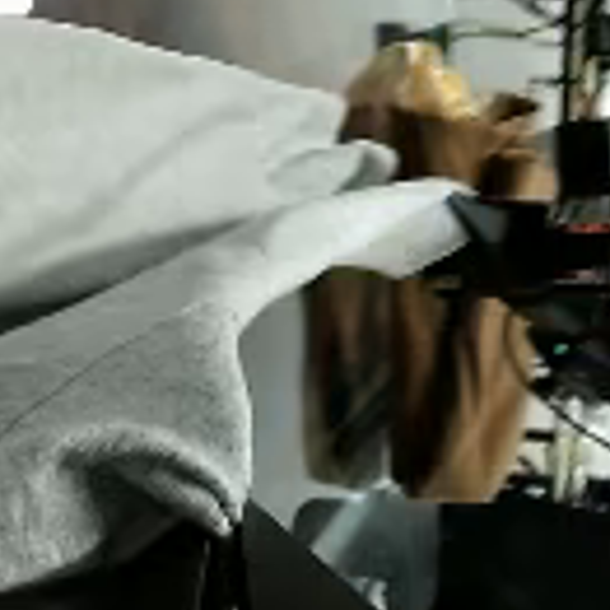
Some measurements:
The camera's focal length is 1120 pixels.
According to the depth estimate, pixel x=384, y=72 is 90.4 centimetres from the camera.
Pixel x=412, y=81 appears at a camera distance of 92.5 centimetres.
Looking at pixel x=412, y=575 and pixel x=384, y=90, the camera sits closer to pixel x=384, y=90.
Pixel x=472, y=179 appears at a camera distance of 90.0 centimetres.
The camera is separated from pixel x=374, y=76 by 88.6 centimetres.
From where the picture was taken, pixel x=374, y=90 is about 88.2 centimetres away.
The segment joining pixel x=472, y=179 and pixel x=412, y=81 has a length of 9.7 centimetres.
